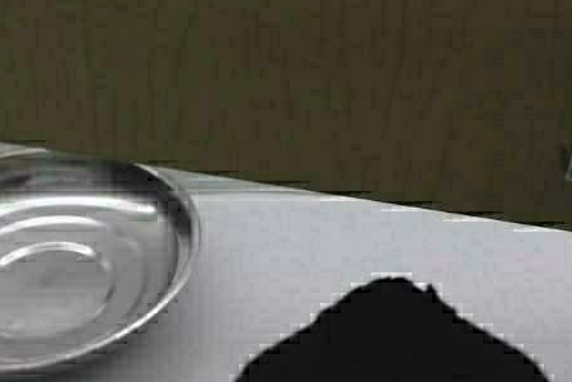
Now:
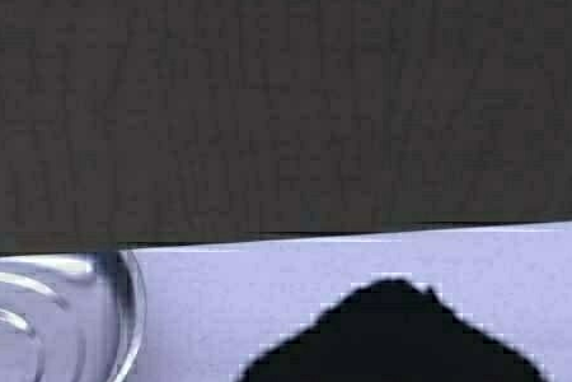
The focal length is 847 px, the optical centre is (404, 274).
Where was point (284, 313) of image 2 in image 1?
[311, 262]
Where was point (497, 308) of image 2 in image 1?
[491, 269]
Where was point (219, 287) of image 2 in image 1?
[259, 239]
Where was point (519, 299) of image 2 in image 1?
[510, 264]
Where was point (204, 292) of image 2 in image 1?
[246, 242]
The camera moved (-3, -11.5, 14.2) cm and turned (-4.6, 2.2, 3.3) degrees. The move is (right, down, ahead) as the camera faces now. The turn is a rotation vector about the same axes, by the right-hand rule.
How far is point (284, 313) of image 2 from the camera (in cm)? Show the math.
In image 1: (311, 262)
Lens distortion: small
Corrected for the turn = (311, 262) rotated by (4.6, -2.2, -3.3) degrees = (275, 200)
Shift in y = 200 − 313 = -113 px
Pixels from centre = 200 − 274 = -74 px
Depth = (focal length × move down − pixels from centre × move ahead) ÷ shift = (847 × (-11.5) − (-74) × 14.2) ÷ (-113) = (-9740.5 − (-1050.8)) ÷ (-113) = -8689.7 ÷ (-113) = 76.9 cm
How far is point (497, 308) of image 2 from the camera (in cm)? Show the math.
In image 1: (491, 269)
Lens distortion: small
Corrected for the turn = (491, 269) rotated by (4.6, -2.2, -3.3) degrees = (456, 197)
Shift in y = 197 − 308 = -111 px
Pixels from centre = 197 − 274 = -77 px
Depth = (focal length × move down − pixels from centre × move ahead) ÷ shift = (847 × (-11.5) − (-77) × 14.2) ÷ (-111) = (-9740.5 − (-1093.4)) ÷ (-111) = -8647.1 ÷ (-111) = 77.9 cm
